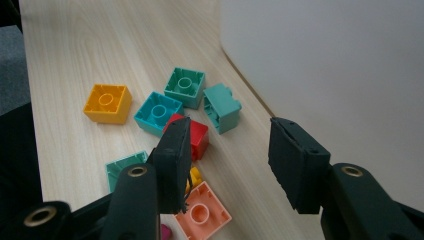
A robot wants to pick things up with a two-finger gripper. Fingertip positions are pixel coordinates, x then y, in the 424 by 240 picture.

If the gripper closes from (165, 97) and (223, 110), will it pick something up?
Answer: No

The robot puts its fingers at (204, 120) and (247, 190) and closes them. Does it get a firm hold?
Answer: No

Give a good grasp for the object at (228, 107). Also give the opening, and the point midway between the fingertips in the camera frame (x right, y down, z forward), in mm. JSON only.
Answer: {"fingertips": [[207, 86], [241, 144]], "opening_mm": 72, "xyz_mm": [11, -7, 204]}

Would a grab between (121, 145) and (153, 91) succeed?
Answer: No

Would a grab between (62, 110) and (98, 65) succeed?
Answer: No

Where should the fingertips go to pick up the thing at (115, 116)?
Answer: [[93, 146], [115, 78]]

